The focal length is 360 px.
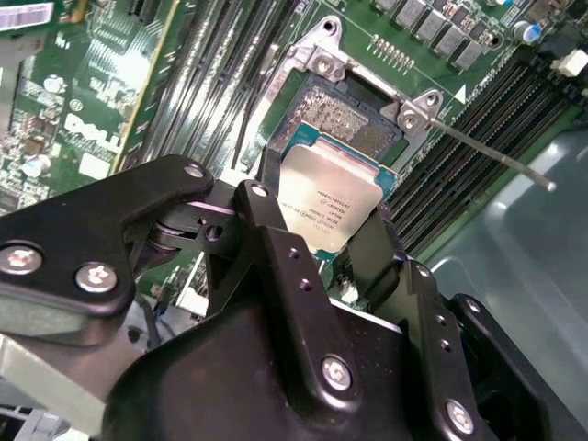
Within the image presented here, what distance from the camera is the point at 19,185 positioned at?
191mm

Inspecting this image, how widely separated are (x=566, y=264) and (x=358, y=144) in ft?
0.33

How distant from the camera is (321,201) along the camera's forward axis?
0.14m

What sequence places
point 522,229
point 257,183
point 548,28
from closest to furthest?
point 257,183 < point 548,28 < point 522,229

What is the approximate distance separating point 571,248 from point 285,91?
136 millimetres

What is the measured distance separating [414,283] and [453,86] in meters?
0.10

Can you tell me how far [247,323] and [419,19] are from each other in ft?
0.45

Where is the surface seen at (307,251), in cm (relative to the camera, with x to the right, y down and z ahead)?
(0.3, 0.8, 8.8)

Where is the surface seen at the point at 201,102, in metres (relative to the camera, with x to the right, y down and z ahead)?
(-0.041, -0.052, 0.163)

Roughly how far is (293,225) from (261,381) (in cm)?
9.3

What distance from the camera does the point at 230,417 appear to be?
53mm

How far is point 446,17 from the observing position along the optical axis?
0.14 meters

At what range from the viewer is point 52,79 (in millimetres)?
160

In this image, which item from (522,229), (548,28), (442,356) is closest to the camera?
(442,356)

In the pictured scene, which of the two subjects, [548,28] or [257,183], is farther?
[548,28]

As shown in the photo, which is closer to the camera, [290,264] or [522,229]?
[290,264]

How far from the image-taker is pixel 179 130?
17.0 centimetres

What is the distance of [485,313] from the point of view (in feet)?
0.37

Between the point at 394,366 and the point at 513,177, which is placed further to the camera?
the point at 513,177

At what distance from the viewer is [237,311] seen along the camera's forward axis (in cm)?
7.2

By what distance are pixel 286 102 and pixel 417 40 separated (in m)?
0.06

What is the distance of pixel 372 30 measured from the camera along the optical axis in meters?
0.15

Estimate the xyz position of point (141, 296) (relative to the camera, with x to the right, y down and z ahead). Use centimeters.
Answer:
(-9.3, 4.8, 22.2)
